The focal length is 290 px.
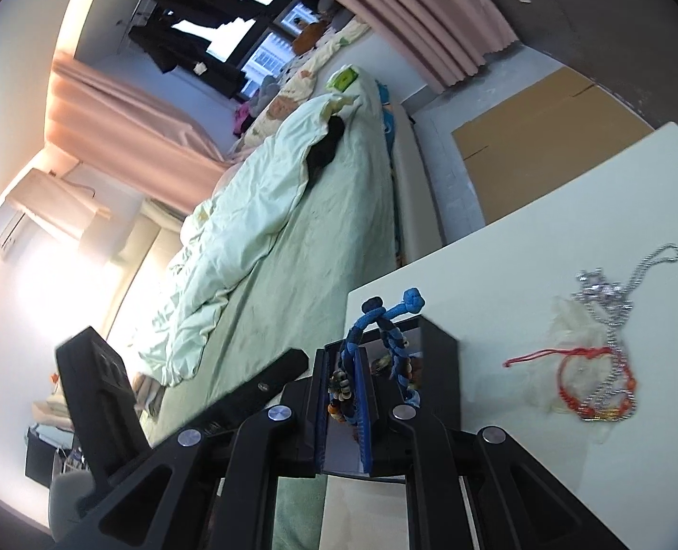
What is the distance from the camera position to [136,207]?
2.10m

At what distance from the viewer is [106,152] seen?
64.94 inches

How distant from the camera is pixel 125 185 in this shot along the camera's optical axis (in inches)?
81.75

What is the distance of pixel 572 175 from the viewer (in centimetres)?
60.7

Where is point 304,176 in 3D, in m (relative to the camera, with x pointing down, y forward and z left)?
(-0.249, 0.707, 0.087)

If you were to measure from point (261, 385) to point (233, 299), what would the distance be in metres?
0.71

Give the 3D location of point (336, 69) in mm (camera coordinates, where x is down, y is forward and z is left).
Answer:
(-1164, 1355, 14)

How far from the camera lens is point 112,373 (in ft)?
0.44

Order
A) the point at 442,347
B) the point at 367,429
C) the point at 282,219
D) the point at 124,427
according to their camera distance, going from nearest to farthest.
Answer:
the point at 367,429, the point at 124,427, the point at 442,347, the point at 282,219

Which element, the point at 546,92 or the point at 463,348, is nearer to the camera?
the point at 463,348

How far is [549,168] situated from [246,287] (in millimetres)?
951

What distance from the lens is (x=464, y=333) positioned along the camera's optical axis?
0.748 feet

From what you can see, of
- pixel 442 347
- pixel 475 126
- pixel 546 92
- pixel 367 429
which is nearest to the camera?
pixel 367 429

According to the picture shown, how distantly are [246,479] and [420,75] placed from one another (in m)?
1.79

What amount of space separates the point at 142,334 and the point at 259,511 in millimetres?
1508

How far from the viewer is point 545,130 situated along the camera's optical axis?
734mm

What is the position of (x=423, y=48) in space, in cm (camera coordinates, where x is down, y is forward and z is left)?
(-113.5, 109.1, -42.0)

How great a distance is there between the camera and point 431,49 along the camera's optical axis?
108.5cm

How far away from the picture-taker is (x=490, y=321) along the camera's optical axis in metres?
0.21

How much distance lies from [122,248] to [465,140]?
2457 millimetres

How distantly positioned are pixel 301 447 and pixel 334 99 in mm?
833

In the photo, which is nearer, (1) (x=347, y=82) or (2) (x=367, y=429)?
(2) (x=367, y=429)

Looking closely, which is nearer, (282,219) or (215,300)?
(282,219)
